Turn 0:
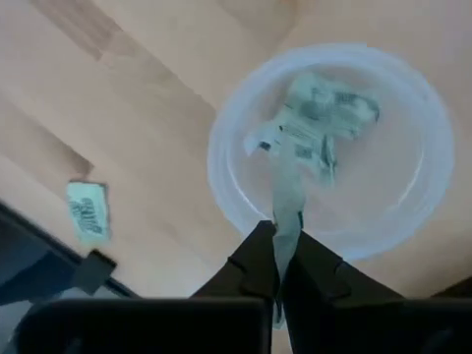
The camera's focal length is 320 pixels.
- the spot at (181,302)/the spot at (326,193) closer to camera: The spot at (181,302)
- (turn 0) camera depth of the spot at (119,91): 20cm
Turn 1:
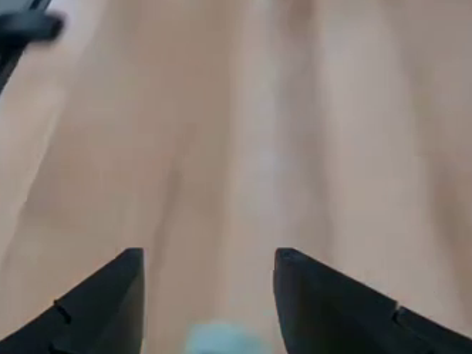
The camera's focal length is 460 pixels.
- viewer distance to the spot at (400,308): 8cm
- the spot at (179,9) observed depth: 30cm
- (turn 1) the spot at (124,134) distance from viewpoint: 23cm
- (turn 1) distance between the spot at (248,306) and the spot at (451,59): 17cm
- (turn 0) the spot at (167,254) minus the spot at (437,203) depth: 7cm
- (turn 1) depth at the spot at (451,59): 25cm
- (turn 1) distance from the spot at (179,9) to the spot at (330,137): 14cm
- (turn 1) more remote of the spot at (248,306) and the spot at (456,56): The spot at (456,56)
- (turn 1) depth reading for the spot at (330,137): 22cm
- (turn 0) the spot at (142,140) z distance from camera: 21cm
